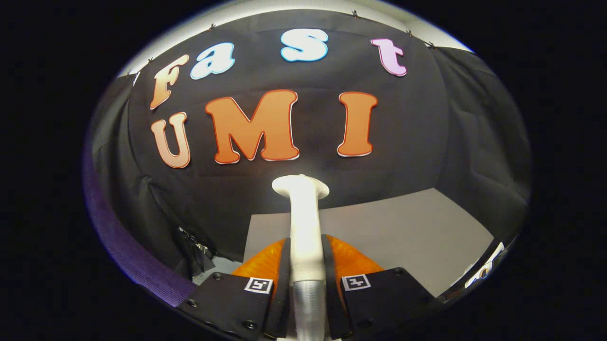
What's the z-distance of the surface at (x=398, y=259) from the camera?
19.7 centimetres

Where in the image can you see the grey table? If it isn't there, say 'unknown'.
(x=408, y=232)

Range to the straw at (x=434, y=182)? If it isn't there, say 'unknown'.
unknown

